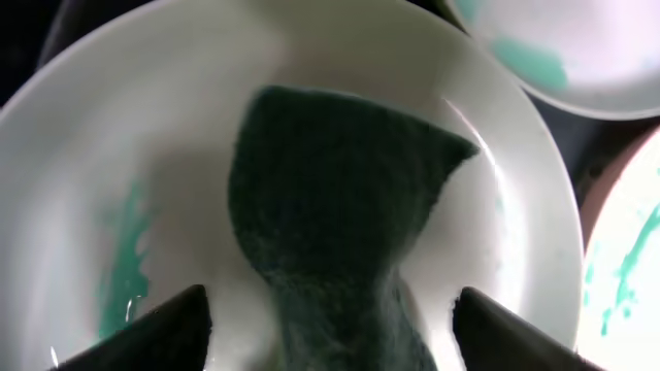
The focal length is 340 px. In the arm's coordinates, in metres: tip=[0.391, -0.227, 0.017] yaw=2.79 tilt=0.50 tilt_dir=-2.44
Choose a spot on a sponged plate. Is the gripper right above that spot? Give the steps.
Sponged plate: at (122, 117)
Going straight down, the gripper lands at: (329, 304)
Offset right in the image ≈ -0.055 m
Offset up in the image ≈ 0.051 m
Image right, in the arm's axes = (cos(yaw), sin(yaw)) = (cos(2.79), sin(2.79)) = (-0.939, 0.344)
Image up, in the arm's axes = (-sin(yaw), cos(yaw)) = (-0.344, -0.939)
Move = offset right × image right + offset up × image up = -0.055 × (-0.939, 0.344) + 0.051 × (-0.344, -0.939) = (0.034, -0.067) m
Goal = tip + move = (0.391, -0.227) + (0.034, -0.067) = (0.425, -0.294) m
Length of the move = √(0.034² + (-0.067)²) = 0.075 m
Lined up (within 0.02 m)? 0.075 ≥ 0.02, so no
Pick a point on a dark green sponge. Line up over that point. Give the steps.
Dark green sponge: at (317, 222)
Going straight down, the gripper lands at: (329, 304)
Offset right in the image ≈ -0.006 m
Offset up in the image ≈ 0.025 m
Image right, in the arm's axes = (cos(yaw), sin(yaw)) = (cos(2.79), sin(2.79)) = (-0.939, 0.344)
Image up, in the arm's axes = (-sin(yaw), cos(yaw)) = (-0.344, -0.939)
Move = offset right × image right + offset up × image up = -0.006 × (-0.939, 0.344) + 0.025 × (-0.344, -0.939) = (-0.003, -0.026) m
Goal = tip + move = (0.391, -0.227) + (-0.003, -0.026) = (0.388, -0.253) m
Length of the move = √((-0.003)² + (-0.026)²) = 0.026 m
Lined up already (within 0.02 m)? 0.026 ≥ 0.02, so no
